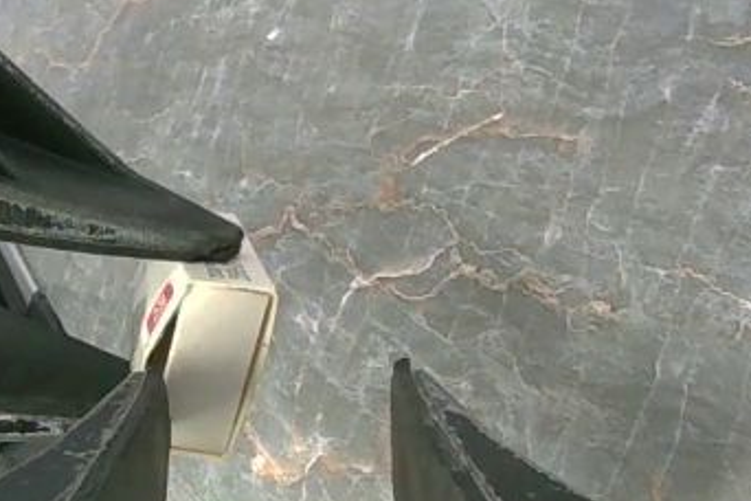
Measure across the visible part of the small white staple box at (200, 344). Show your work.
Real size ≈ 3.1 cm
Endpoints: (183, 448), (214, 264)
Apparent size = sqrt((214 - 183)^2 + (448 - 264)^2) = 187 px
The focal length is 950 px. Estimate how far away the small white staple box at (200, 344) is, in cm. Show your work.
Depth = focal length * real size / apparent size = 950 * 3.1 / 187 = 15.7 cm
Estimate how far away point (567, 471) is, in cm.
21.0
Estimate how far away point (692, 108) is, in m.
0.208
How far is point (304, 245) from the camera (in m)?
0.309
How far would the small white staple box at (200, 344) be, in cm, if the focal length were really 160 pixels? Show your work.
Depth = focal length * real size / apparent size = 160 * 3.1 / 187 = 2.7 cm
